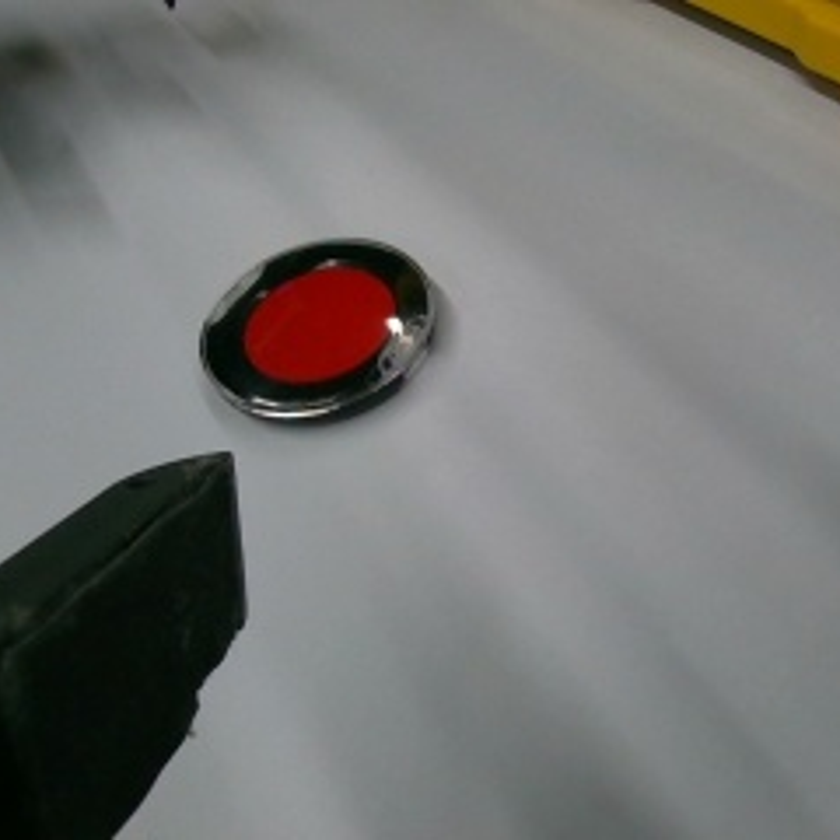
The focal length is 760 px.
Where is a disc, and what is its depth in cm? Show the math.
Position in the image: (320, 327)
Opposite edges: (204, 330), (432, 330)
Span in pixels = 432 - 204 = 228 px
Actual span: about 6.1 cm
Depth = focal length * actual span / span in pixels = 760 * 6.1 / 228 = 20.3 cm
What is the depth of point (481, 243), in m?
0.223
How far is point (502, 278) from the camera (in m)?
0.212
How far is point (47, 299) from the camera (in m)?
0.228
